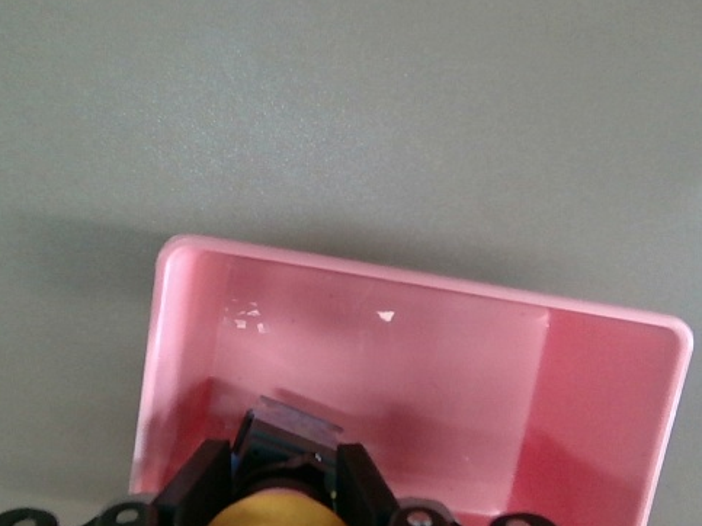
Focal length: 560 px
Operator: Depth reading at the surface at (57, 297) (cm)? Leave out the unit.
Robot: 20.8
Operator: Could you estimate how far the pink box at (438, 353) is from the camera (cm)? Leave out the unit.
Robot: 22.1
